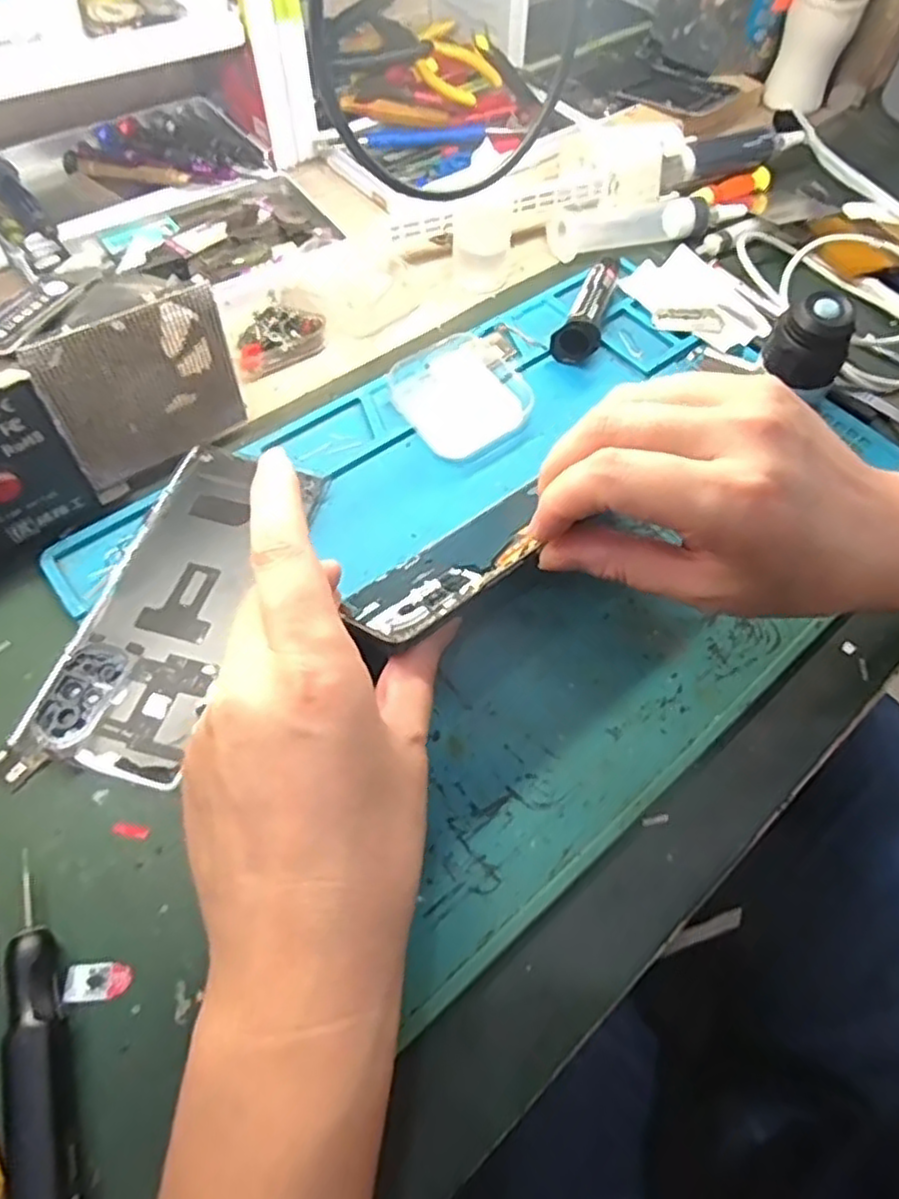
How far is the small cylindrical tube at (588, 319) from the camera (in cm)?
41.6
